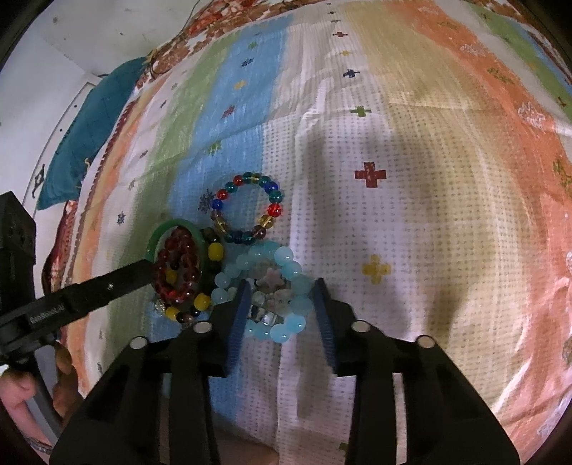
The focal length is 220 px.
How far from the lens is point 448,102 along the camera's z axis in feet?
0.375

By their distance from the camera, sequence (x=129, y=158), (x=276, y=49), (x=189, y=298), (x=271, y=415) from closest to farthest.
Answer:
(x=271, y=415) → (x=189, y=298) → (x=276, y=49) → (x=129, y=158)

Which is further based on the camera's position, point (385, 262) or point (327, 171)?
point (327, 171)

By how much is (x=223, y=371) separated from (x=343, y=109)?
0.182 meters

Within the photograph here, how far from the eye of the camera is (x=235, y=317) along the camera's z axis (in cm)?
8.6

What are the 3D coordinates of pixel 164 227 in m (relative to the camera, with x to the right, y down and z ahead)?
(-0.112, -0.006, 0.183)

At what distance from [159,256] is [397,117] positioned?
0.776 ft

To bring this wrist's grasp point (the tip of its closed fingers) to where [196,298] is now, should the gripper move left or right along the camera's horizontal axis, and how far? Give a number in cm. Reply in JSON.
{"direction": "left", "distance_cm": 6.9}

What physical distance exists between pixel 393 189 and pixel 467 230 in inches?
2.07

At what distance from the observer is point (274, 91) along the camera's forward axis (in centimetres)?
19.6

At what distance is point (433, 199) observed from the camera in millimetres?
107

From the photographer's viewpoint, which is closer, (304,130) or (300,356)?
(300,356)

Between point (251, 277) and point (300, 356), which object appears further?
point (251, 277)

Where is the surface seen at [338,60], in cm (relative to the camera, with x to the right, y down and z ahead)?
(5.6, -18.4, 17.4)

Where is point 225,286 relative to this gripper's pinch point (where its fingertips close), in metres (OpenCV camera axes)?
(-0.043, 0.001, 0.019)

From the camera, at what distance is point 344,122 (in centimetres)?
14.6

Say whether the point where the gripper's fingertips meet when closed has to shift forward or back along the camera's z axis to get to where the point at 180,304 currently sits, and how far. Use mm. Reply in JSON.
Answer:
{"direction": "forward", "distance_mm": 35}

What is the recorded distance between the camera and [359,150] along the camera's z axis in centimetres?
13.5

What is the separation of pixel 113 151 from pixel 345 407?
65.1cm

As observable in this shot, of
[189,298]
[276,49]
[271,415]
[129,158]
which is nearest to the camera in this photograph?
[271,415]

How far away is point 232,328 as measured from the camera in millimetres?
79

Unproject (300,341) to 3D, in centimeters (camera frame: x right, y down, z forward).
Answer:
(0.9, 6.3, 11.9)

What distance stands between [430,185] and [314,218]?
0.077m

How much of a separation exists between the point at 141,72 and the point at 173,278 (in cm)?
87.2

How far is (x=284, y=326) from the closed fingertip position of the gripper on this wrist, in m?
0.020

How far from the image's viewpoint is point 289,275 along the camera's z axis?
126mm

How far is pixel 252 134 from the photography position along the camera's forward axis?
185mm
